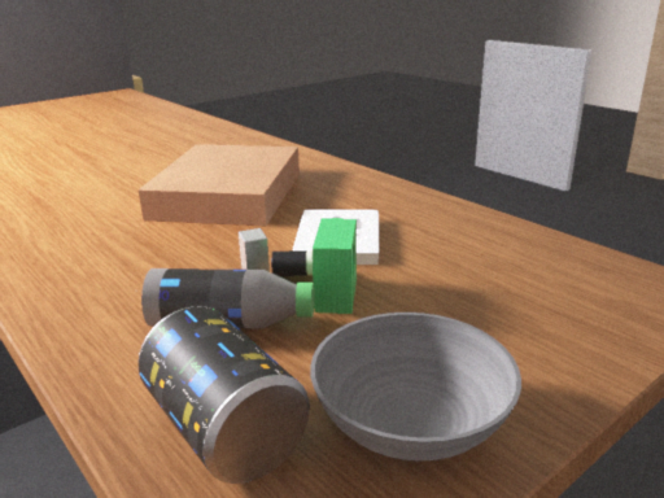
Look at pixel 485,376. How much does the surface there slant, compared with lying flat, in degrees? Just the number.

56

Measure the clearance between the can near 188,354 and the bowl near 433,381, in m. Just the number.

0.006

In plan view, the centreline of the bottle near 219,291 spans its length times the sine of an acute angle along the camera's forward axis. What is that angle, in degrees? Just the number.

4

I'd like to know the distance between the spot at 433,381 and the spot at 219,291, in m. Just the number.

0.190

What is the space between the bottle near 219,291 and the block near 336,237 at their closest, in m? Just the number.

0.005

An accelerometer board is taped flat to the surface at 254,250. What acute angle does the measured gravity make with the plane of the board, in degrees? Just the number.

0

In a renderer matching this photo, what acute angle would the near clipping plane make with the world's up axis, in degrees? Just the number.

26

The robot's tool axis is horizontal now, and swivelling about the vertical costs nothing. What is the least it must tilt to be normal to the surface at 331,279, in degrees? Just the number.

0

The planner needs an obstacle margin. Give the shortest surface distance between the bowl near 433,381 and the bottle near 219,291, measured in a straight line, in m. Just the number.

0.066

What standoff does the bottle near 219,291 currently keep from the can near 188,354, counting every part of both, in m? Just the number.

0.048

